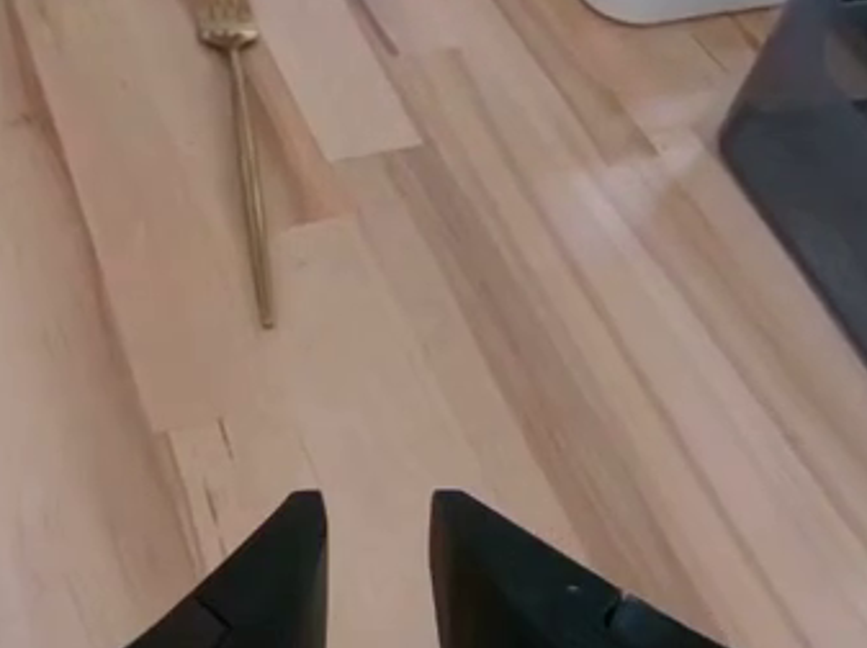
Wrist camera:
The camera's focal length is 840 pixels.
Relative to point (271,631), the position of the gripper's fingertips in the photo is higher.
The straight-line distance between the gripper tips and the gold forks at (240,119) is 246 millimetres.
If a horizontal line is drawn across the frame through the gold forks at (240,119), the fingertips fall below it.
